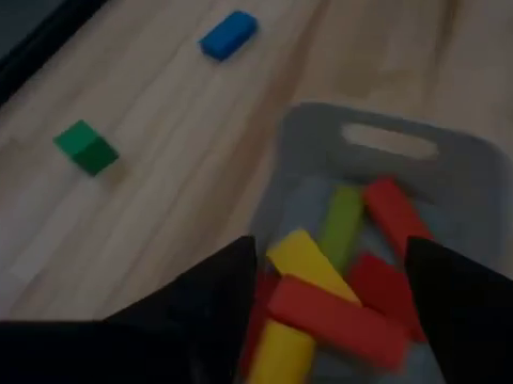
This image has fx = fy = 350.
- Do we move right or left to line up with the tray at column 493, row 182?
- Right!
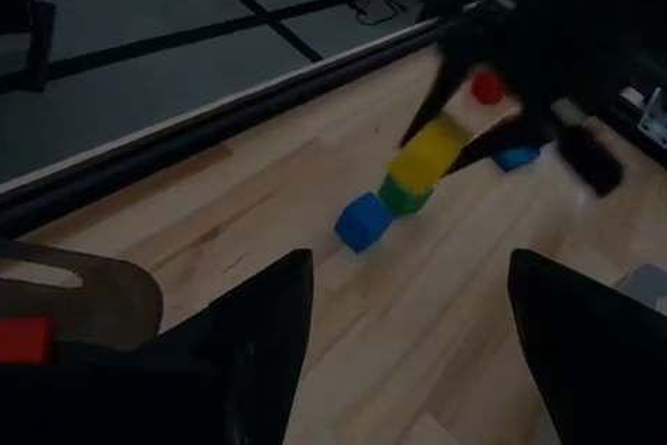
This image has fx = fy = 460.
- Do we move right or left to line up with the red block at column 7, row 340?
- Left!
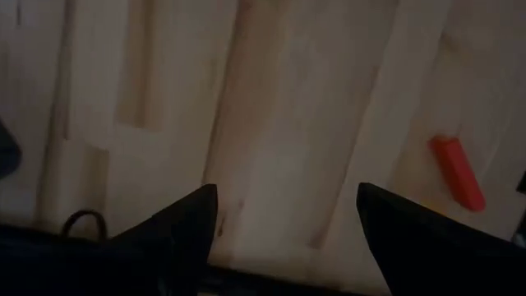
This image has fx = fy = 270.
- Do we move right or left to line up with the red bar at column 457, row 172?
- Right!
